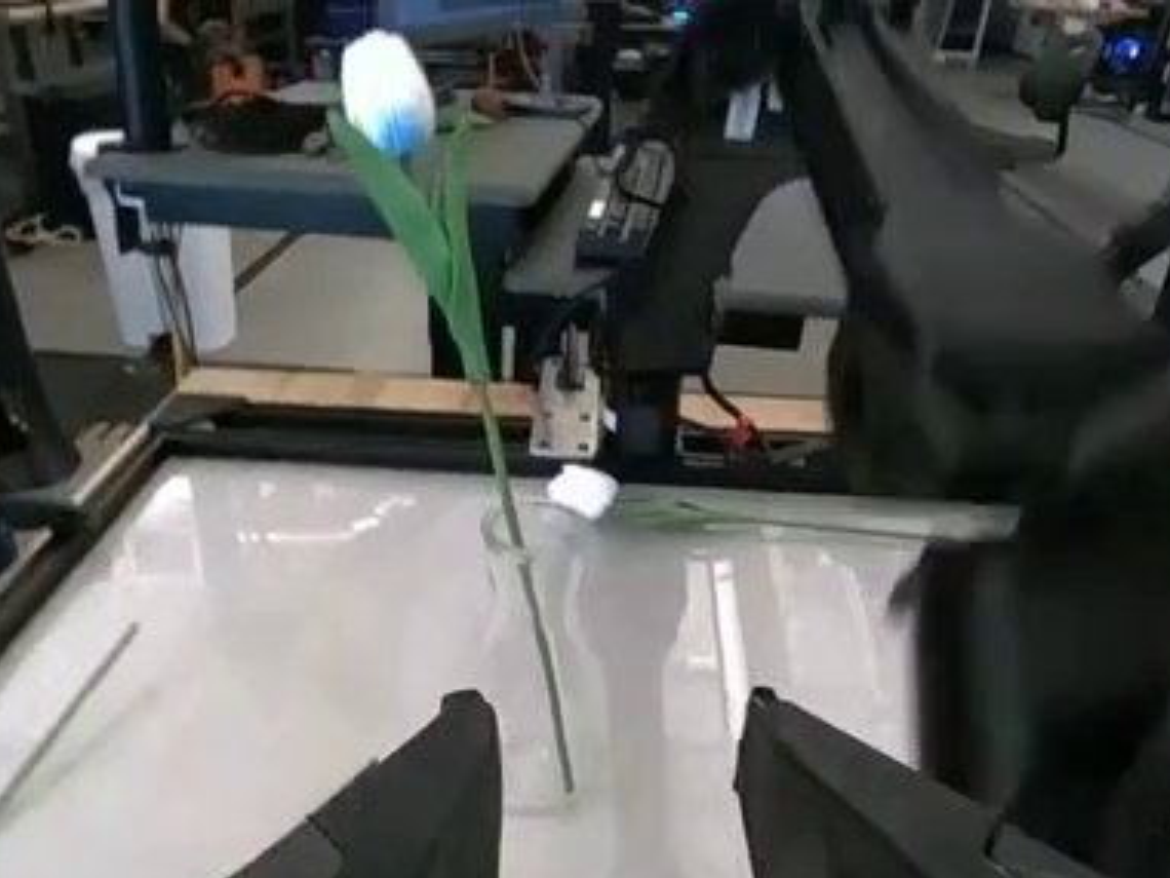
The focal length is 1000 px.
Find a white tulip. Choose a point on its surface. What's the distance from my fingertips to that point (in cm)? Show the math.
Where the fingertips would meet: at (627, 738), depth ≈ 11.0 cm
White tulip: at (386, 87), depth ≈ 37.1 cm
Ahead = object depth - fingertip depth = 37.1 - 11.0 = 26.1 cm
Right of the fingertips ≈ -6.6 cm
Down from the fingertips ≈ -19.7 cm
Distance = sqrt(ahead^2 + right^2 + down^2) = sqrt(26.1^2 + (-6.6)^2 + (-19.7)^2) = 33.4 cm
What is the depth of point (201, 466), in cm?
75.7
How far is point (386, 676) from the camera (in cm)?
55.8
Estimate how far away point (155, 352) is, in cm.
315.6
